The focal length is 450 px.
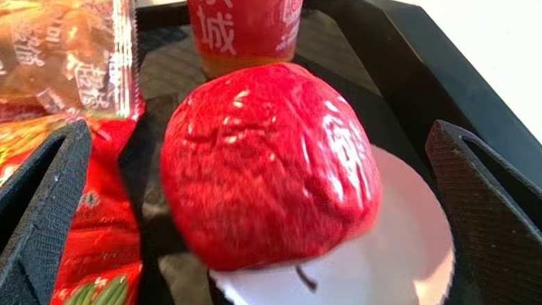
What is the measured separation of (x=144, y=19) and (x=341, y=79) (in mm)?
144

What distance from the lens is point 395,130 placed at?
10.52 inches

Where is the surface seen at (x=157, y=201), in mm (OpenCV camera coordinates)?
(-56, 24, 216)

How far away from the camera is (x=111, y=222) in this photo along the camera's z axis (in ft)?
0.556

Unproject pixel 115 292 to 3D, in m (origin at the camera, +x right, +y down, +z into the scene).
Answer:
(-0.058, 0.051, 0.162)

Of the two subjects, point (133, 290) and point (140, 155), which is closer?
point (133, 290)

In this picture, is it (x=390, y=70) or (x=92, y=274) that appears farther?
(x=390, y=70)

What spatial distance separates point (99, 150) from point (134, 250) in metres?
0.049

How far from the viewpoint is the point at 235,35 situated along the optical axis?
0.236m

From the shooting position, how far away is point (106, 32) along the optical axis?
0.220m

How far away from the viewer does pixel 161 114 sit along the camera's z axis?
10.03 inches

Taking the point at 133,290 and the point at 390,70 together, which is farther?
the point at 390,70

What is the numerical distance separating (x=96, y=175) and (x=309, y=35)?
193 mm

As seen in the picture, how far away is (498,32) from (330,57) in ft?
0.414

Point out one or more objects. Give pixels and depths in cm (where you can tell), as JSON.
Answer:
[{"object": "black tray", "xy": [445, 55]}, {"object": "wrapped bun", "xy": [35, 50], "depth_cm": 20.5}, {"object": "white paper plate", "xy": [388, 291], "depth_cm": 18.4}, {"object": "red snack packet", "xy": [85, 283], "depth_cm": 16.0}]

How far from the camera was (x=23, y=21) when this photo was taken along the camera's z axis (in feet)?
0.680

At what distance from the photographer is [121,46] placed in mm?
220

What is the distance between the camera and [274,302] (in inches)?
6.75
